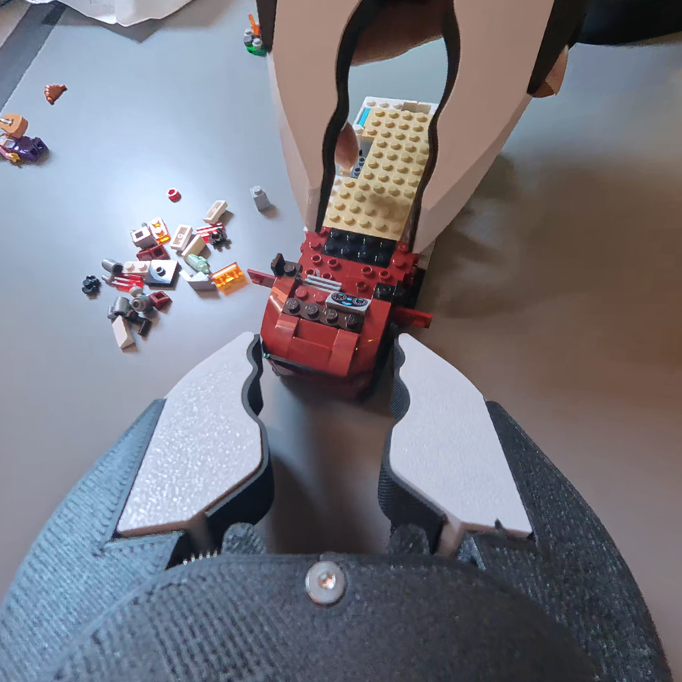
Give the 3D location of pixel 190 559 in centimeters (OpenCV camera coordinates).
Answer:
(-3.0, 4.3, 6.0)

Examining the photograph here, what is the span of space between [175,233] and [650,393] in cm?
25.1

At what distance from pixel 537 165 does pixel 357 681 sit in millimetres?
245

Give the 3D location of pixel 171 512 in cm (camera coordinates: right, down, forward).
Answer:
(-3.3, 3.4, 6.0)

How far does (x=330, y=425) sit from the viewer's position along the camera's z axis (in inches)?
5.76

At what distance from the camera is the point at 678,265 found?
0.17 m

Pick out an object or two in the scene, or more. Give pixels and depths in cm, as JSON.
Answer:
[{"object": "toy brick truck", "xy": [330, 319], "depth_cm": 12.7}, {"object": "smooth grey desk", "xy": [570, 264], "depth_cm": 17.3}, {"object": "purple minifigure", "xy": [12, 144], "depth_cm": 23.7}]

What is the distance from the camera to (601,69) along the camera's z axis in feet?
0.76

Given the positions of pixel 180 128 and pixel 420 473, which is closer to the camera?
pixel 420 473

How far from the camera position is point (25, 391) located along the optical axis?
163mm

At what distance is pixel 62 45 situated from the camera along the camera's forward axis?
12.17 inches

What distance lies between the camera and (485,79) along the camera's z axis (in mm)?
102

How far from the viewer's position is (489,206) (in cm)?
19.2

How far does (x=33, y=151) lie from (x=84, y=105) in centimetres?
6.0

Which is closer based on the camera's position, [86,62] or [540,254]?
[540,254]

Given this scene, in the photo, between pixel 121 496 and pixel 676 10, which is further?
pixel 676 10

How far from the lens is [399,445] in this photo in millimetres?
77

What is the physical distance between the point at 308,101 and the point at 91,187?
20.0 cm
